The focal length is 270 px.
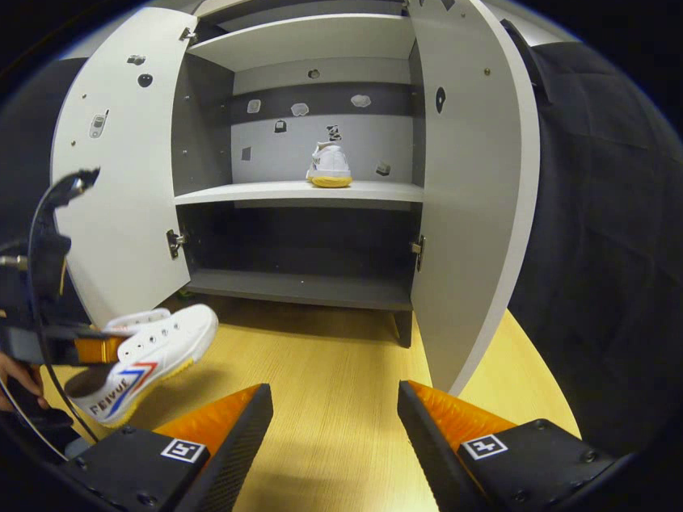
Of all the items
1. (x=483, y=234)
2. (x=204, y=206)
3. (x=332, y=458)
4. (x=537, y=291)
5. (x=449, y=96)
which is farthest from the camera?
(x=537, y=291)

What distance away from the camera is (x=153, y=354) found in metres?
0.181

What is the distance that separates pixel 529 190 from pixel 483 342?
136mm

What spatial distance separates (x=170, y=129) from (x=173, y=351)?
458mm

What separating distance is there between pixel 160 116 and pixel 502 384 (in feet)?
2.823

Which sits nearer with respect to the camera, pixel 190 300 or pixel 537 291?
pixel 190 300

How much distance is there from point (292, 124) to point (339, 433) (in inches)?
29.96

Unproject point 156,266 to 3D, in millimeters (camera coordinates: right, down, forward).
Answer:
(-338, 14, 383)

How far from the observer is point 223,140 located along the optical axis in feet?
1.896

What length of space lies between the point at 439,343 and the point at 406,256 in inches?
15.97

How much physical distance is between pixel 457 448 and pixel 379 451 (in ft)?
0.986

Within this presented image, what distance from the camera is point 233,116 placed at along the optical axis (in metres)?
0.586

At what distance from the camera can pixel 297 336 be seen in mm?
515

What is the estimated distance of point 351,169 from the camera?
2.063ft

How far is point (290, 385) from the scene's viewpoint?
1.256 feet

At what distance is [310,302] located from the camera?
45.0 cm

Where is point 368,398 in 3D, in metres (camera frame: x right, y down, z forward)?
(0.048, 0.264, 0.361)

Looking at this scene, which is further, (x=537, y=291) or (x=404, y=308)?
(x=537, y=291)

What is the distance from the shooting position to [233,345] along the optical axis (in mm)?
470

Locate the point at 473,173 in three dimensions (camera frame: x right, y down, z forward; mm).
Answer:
(114, -84, 193)

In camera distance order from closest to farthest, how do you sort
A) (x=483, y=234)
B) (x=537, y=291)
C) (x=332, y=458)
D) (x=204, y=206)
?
1. (x=483, y=234)
2. (x=332, y=458)
3. (x=204, y=206)
4. (x=537, y=291)

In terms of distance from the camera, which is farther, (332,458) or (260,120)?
(260,120)

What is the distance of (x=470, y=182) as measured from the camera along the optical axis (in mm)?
202
